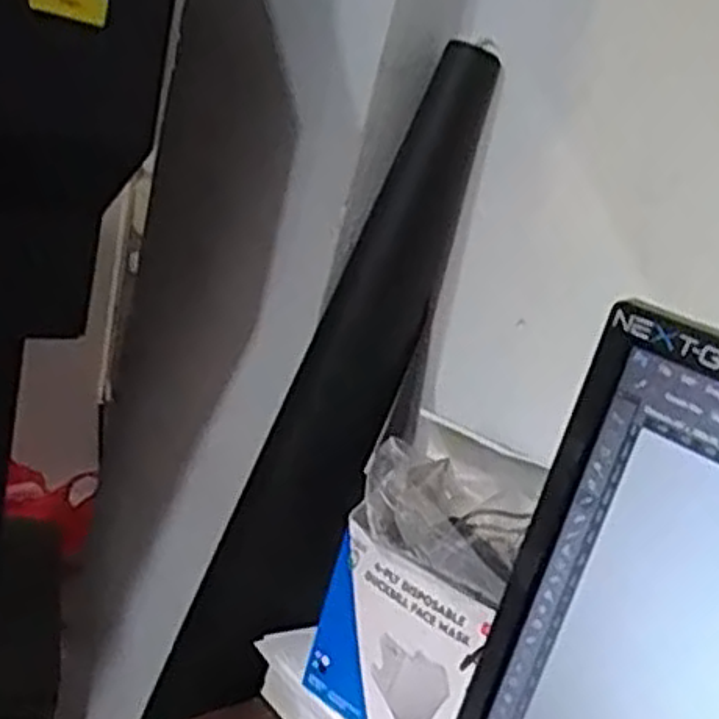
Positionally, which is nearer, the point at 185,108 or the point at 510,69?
the point at 510,69

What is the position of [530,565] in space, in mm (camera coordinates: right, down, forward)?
(78, 94, 416)

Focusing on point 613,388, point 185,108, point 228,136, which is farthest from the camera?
point 228,136

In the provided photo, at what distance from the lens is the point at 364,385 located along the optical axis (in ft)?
1.98

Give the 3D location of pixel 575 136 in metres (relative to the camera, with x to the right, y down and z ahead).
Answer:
(0.121, -0.125, 0.521)

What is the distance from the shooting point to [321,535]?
629 mm

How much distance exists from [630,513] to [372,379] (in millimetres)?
246

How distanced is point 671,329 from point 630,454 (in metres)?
0.06

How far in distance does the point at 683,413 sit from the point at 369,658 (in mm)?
253

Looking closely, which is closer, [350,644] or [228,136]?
[350,644]

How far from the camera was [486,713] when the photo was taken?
430 mm

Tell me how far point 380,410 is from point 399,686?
180 mm

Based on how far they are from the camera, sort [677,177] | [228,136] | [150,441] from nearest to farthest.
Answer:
[677,177], [228,136], [150,441]

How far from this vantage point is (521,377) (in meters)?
0.57

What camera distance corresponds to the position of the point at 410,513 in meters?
0.51

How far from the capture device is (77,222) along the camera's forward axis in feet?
1.81

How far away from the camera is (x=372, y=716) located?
529 mm

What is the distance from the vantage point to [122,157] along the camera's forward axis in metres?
0.54

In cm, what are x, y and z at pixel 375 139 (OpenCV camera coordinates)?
(1.0, -13.8, 58.4)

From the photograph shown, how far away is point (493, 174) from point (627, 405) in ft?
0.80

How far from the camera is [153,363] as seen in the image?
1.21m

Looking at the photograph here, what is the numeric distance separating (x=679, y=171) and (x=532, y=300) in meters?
0.11

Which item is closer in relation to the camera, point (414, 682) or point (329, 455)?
point (414, 682)
